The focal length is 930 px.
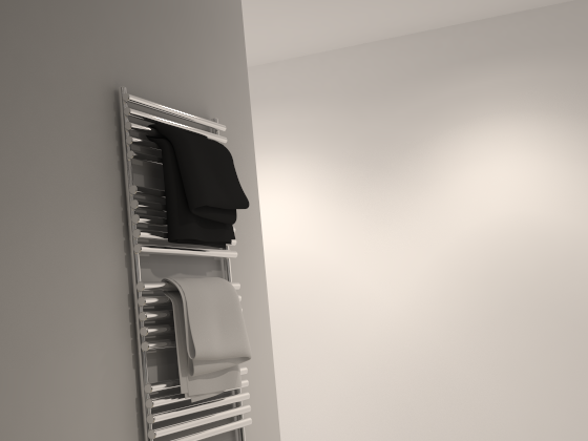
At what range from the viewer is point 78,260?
6.77 ft

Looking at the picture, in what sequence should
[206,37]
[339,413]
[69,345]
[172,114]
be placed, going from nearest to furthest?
[69,345], [172,114], [206,37], [339,413]

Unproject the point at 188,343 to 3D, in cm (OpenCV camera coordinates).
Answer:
(-25, 30, 226)

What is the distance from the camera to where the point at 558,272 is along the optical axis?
3769mm

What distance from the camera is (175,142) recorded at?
7.57ft

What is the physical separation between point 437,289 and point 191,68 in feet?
5.83

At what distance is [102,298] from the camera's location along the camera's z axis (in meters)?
2.12

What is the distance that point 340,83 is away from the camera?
13.9ft

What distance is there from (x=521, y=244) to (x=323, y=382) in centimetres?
108

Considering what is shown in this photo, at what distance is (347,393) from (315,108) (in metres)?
1.30

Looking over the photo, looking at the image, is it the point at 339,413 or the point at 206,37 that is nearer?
the point at 206,37

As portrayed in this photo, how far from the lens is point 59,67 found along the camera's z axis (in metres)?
2.10

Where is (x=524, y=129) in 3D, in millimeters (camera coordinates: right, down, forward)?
(973, -384, 3865)

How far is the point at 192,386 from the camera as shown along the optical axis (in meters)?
2.28

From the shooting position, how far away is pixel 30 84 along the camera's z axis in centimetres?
200

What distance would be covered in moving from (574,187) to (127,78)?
6.98 feet

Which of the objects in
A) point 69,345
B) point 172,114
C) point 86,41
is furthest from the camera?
point 172,114

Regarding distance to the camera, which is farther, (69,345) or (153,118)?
(153,118)

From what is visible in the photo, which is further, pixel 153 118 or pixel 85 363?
pixel 153 118

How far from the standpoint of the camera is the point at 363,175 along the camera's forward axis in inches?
164

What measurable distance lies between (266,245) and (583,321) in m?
1.48

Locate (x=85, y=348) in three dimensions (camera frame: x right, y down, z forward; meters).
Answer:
(-0.44, 0.27, 2.05)

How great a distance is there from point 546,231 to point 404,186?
66cm
